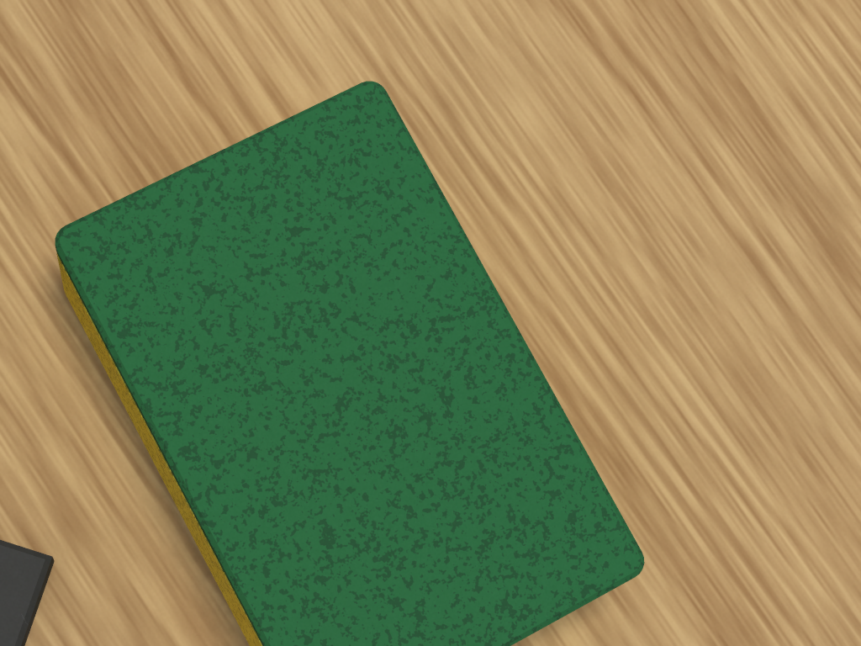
distance the point at (430, 387) to the point at (364, 511) (inches) ... 1.1
the sponge located at (342, 393) distance from lens (inches) ... 17.0
depth of the point at (364, 511) (inches) ... 16.8
the point at (409, 516) range from camera (inches) ... 16.8
the point at (430, 387) depth (from camera) (inches) ... 17.1
the point at (122, 228) depth (from camera) (inches) ... 17.1
